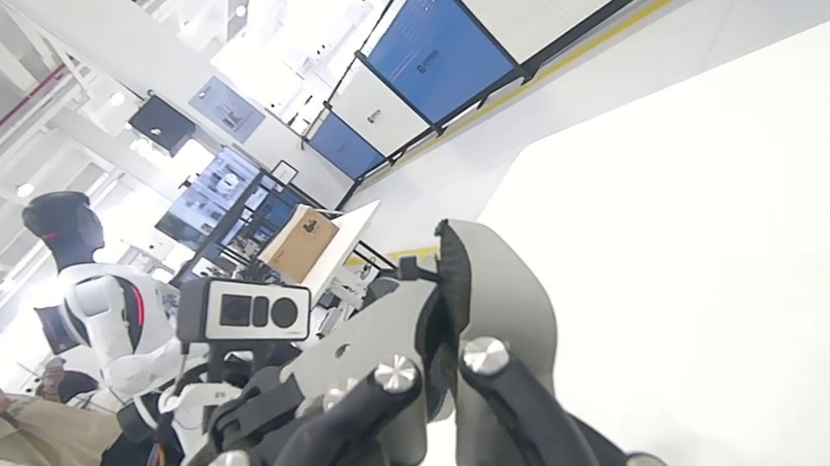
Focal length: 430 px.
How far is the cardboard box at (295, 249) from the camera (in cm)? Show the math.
Physical span: about 30.3 cm
Edges: (278, 271), (323, 215)
Apparent span = sqrt((323 - 278)^2 + (271 - 215)^2) = 72 px
Depth = focal length * physical span / apparent span = 430 * 30.3 / 72 = 181.0 cm
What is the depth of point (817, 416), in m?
0.213
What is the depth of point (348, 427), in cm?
7.8
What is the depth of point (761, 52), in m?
0.406
